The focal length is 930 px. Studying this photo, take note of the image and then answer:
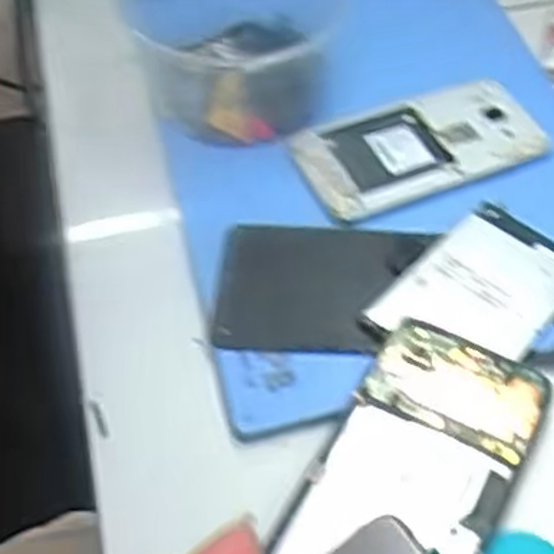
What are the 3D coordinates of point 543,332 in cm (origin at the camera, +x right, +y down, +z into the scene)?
(11.8, 2.5, 40.1)

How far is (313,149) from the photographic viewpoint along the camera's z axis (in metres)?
0.466

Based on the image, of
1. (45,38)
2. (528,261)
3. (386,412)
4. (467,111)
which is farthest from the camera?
(45,38)

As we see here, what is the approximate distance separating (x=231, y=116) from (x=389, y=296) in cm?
13.2

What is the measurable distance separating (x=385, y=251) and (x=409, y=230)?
0.019m

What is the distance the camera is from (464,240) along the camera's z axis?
17.01 inches

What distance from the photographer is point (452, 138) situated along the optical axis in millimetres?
476

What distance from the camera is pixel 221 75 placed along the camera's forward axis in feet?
1.594

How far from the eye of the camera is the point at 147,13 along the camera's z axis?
56.1cm

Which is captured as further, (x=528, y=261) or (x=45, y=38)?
(x=45, y=38)

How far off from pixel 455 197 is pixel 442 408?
0.124 metres

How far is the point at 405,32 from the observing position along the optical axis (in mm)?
582

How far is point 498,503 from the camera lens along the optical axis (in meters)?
0.351

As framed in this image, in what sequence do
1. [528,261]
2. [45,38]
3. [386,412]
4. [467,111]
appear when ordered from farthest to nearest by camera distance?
[45,38]
[467,111]
[528,261]
[386,412]

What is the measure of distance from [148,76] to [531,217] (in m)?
0.218

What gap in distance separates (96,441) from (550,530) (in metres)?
0.182

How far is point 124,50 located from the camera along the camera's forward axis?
0.518 m

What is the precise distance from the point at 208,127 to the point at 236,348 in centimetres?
13.4

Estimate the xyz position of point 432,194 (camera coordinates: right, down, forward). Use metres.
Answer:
(0.077, -0.041, 0.452)

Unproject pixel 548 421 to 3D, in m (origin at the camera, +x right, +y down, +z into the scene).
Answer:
(0.112, 0.060, 0.376)

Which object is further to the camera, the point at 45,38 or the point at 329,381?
the point at 45,38

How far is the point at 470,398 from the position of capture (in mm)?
372

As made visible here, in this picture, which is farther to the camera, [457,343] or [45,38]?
[45,38]
